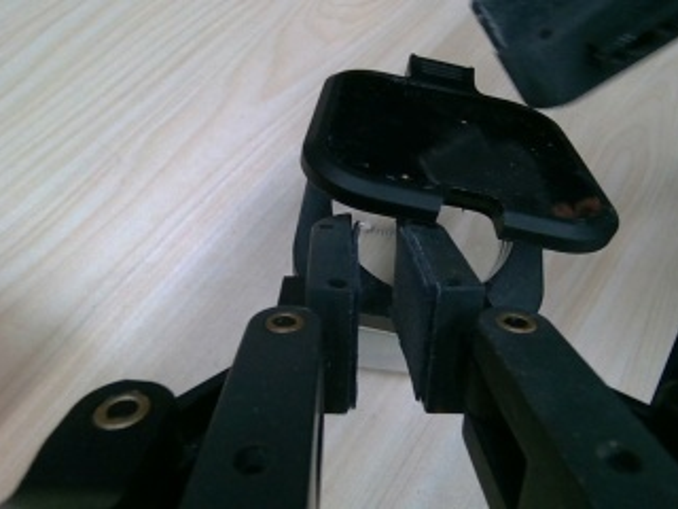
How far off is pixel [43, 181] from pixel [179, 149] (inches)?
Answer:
2.5in.
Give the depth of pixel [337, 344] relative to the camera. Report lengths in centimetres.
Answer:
7.8cm.
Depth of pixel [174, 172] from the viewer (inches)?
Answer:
8.9in.
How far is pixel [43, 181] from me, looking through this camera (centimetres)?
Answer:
21.7cm.
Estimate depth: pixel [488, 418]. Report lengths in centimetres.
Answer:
7.1cm.
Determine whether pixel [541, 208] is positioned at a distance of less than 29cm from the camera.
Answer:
Yes.
